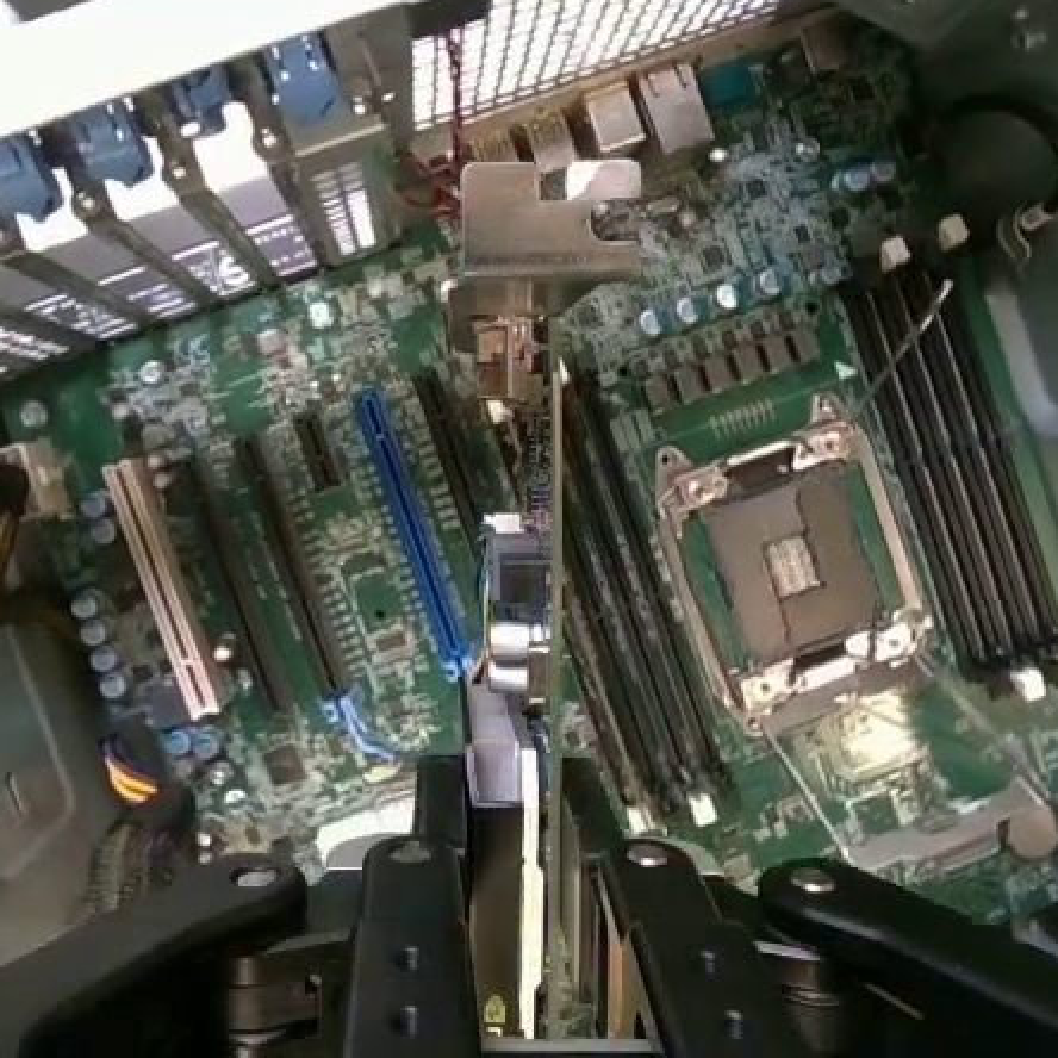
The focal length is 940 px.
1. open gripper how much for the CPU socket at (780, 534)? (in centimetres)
Around 7.9 centimetres, I'd say.
